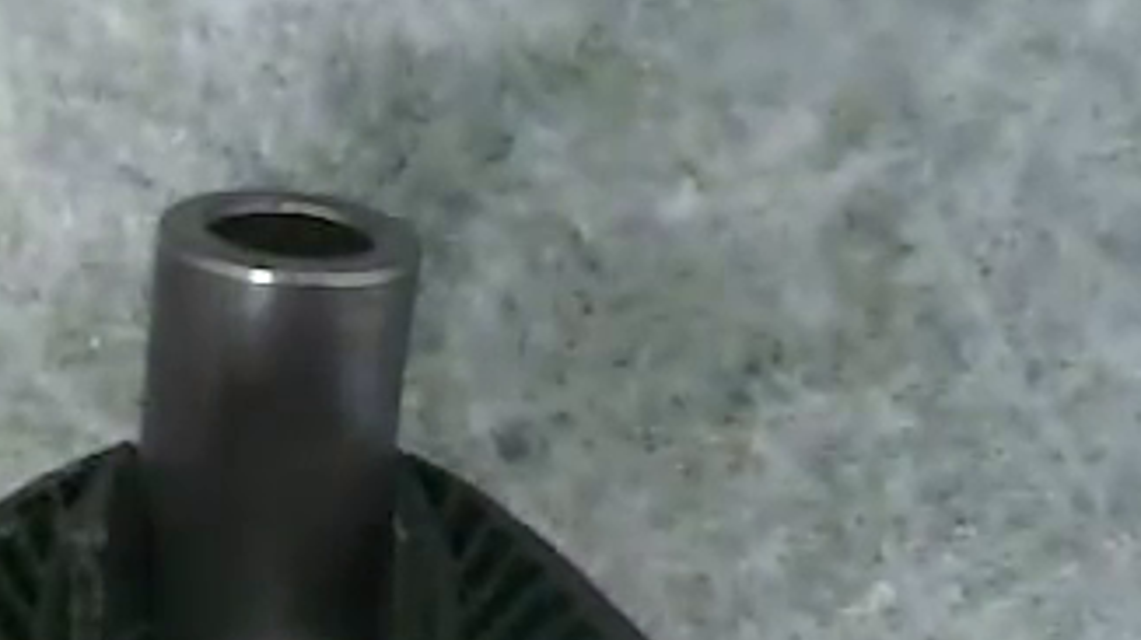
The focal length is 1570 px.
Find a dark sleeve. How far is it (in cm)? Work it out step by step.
Location: (271, 389)
Opposite edges: (136, 446), (398, 468)
Size in pixels = √((398 - 136)² + (468 - 446)²) = 263 px
Actual size ≈ 2.0 cm
Distance = focal length · actual size / size in pixels = 1570 · 2.0 / 263 = 11.9 cm
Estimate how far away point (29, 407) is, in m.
0.135
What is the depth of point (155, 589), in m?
0.119
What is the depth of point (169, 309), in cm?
11.3
